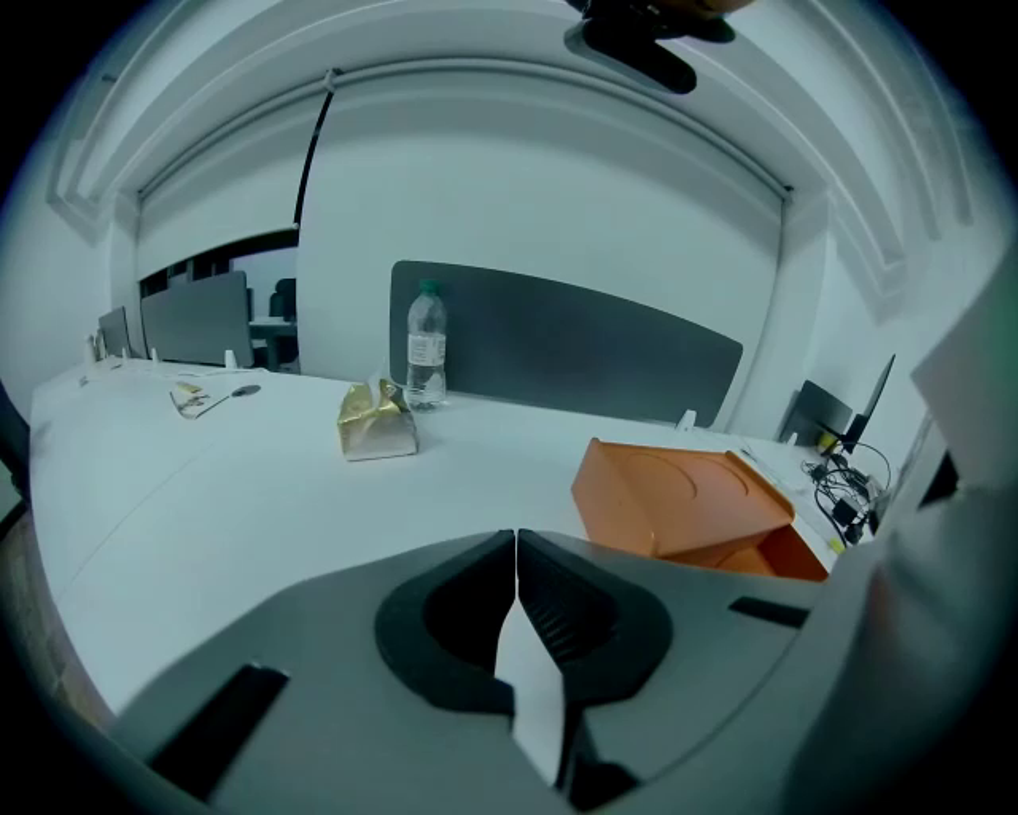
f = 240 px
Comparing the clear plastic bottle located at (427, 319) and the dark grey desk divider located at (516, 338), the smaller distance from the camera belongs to the clear plastic bottle.
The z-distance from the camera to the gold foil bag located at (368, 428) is 27.6 centimetres.
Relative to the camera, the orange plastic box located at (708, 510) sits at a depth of 19.6 centimetres.
